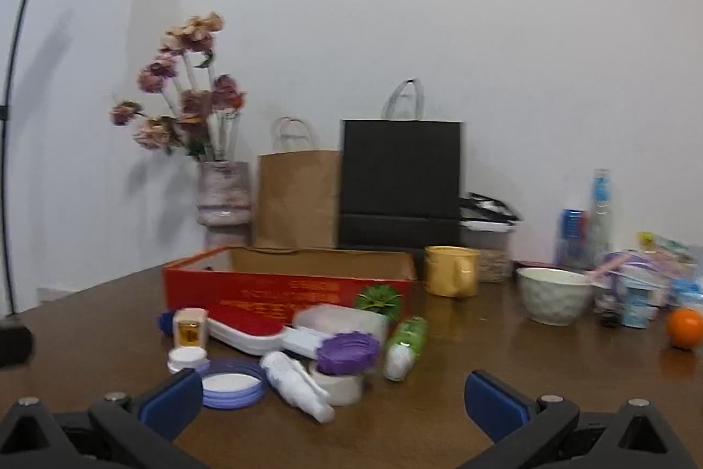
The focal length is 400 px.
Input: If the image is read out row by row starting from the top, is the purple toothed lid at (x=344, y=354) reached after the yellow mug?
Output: yes
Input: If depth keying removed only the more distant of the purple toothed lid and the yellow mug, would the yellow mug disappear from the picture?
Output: yes
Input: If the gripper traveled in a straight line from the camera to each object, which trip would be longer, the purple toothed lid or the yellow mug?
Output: the yellow mug
